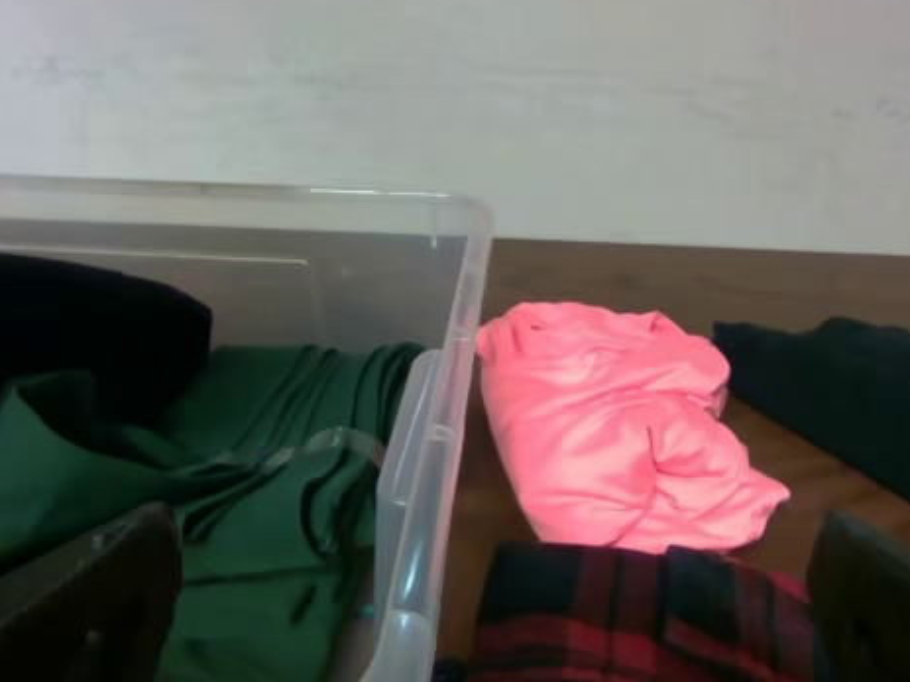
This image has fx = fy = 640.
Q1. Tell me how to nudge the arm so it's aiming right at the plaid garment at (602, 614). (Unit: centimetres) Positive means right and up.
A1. 3.6, -10.5

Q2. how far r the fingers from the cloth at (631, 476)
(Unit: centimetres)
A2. 20.8

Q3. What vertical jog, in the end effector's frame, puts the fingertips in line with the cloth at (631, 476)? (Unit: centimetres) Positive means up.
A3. -11.2

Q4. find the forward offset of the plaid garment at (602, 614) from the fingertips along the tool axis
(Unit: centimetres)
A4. 8.2

